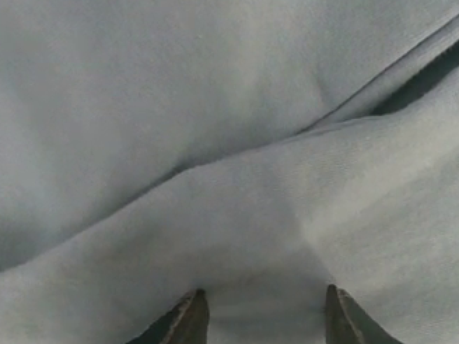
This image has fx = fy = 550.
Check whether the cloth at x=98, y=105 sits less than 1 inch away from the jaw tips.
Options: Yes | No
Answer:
No
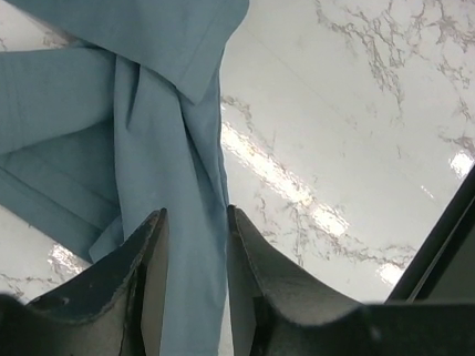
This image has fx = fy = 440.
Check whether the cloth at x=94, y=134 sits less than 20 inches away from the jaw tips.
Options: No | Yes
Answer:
Yes
